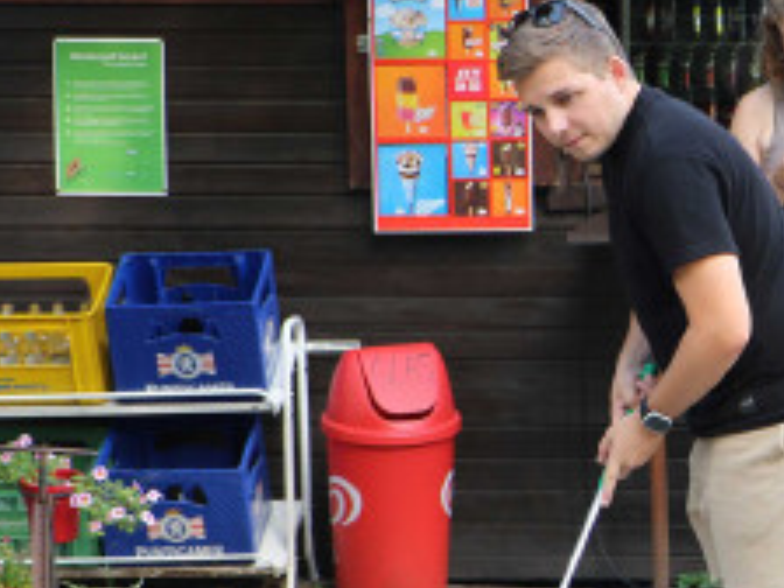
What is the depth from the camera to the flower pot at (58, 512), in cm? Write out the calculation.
Opposite edges: (60, 479), (60, 545)
Real size parallel to the image plane: about 16.9 cm
Size in pixels = 545 - 479 = 66 px
Focal length: about 2580 px
Depth = focal length * real size / size in pixels = 2580 * 16.9 / 66 = 660.6 cm
